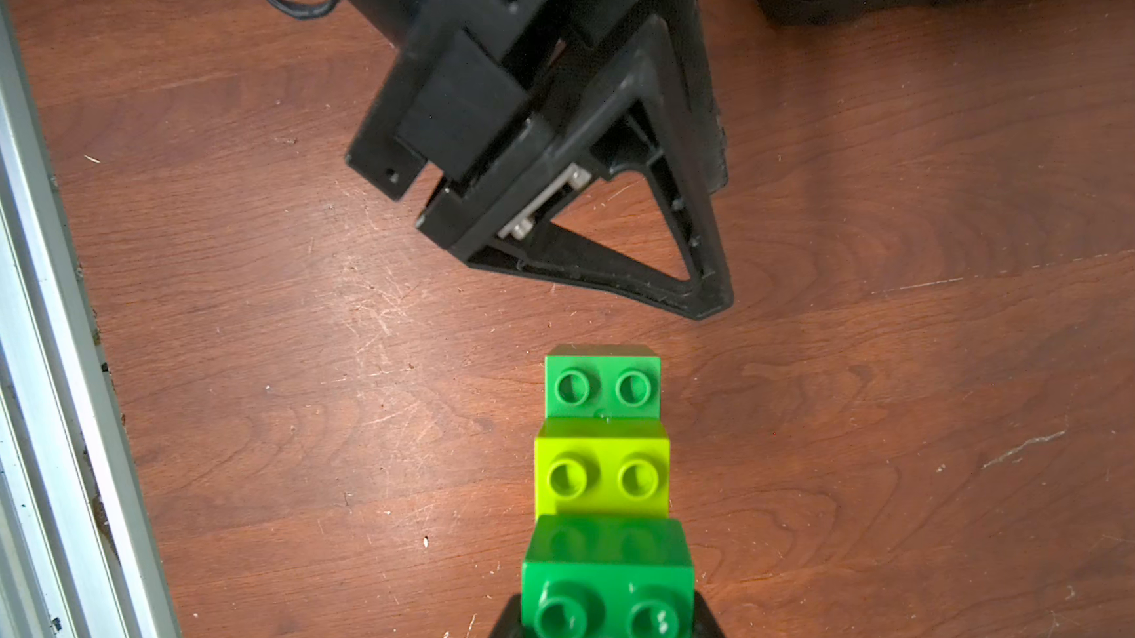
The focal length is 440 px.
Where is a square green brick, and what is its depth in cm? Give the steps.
Pixel: (600, 462)
Edges: (535, 466), (668, 468)
Apparent size = √((668 - 535)² + (468 - 466)²) = 133 px
Real size ≈ 3.0 cm
Depth = focal length · real size / apparent size = 440 · 3.0 / 133 = 9.9 cm
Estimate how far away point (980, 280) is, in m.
0.254
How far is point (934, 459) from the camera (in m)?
0.267
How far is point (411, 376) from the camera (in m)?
0.252
